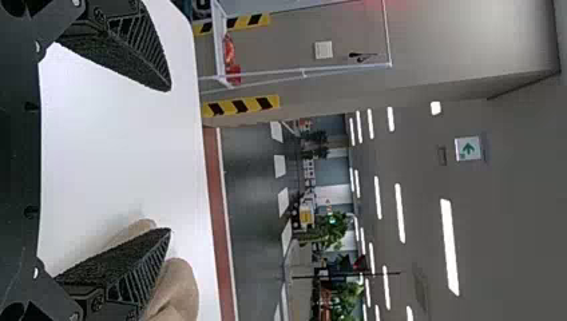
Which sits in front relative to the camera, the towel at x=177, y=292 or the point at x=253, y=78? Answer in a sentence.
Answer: Of the towel at x=177, y=292 and the point at x=253, y=78, the one in front from the camera's view is the towel at x=177, y=292.
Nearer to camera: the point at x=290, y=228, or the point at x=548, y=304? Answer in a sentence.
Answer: Of the point at x=548, y=304 and the point at x=290, y=228, the one nearer the lens is the point at x=548, y=304.
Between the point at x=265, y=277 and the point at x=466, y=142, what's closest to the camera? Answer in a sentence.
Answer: Of the point at x=466, y=142 and the point at x=265, y=277, the one nearer the lens is the point at x=466, y=142.
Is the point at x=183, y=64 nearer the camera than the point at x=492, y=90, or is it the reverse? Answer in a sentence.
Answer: Of the point at x=183, y=64 and the point at x=492, y=90, the camera is closer to the point at x=183, y=64.
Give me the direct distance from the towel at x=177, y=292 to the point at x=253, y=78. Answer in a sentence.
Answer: The towel at x=177, y=292 and the point at x=253, y=78 sit about 1.95 m from each other.
